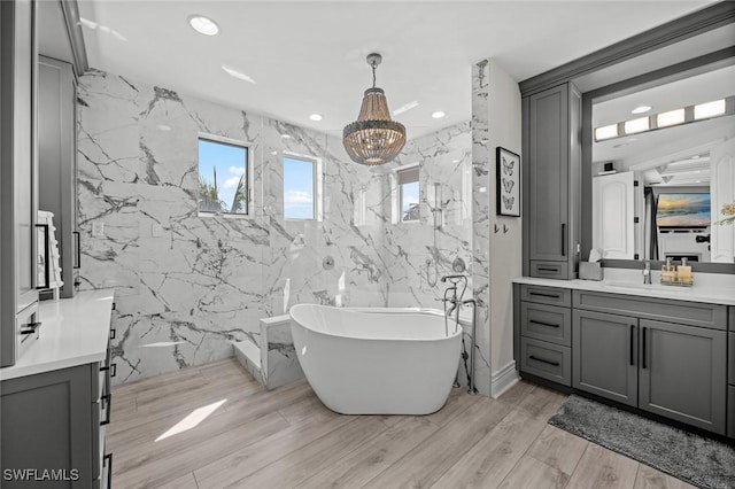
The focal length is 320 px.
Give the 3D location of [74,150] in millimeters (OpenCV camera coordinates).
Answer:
(-2301, -734, 2529)

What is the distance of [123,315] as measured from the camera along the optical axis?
9.41 feet

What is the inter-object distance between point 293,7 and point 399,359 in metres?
2.40

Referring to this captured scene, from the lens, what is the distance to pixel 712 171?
238 centimetres

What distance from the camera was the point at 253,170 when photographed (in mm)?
3662

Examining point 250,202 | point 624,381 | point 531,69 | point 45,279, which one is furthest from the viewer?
point 250,202

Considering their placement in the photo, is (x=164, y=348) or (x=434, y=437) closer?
(x=434, y=437)

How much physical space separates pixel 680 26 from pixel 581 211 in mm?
1416

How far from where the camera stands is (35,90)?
1.20 m

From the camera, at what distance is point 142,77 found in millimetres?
2881

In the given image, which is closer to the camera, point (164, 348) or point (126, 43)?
point (126, 43)

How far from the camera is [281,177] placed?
3873 mm

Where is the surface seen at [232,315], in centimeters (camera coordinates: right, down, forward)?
(-145, 76, 347)

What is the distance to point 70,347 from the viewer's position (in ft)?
3.82

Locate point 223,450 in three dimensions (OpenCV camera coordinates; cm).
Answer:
(-87, 125, 196)

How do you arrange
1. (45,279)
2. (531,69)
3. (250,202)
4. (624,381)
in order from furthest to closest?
(250,202)
(531,69)
(624,381)
(45,279)

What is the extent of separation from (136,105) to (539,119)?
145 inches

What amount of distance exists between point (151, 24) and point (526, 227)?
3369 millimetres

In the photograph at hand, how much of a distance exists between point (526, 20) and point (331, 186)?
2770mm

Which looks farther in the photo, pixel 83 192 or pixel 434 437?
pixel 83 192

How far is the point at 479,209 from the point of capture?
2.70 m

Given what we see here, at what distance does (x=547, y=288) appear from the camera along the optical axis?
8.93 ft

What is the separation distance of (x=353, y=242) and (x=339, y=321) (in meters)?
1.59
